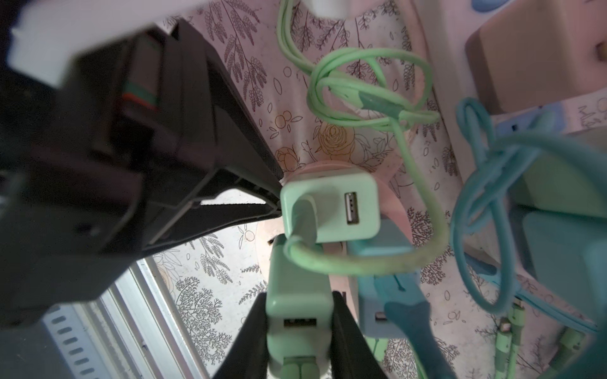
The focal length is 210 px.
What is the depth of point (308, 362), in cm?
7.8
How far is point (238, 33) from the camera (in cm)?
14.9
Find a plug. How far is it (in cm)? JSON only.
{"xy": [340, 192], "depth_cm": 8.5}
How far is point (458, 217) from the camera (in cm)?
7.8
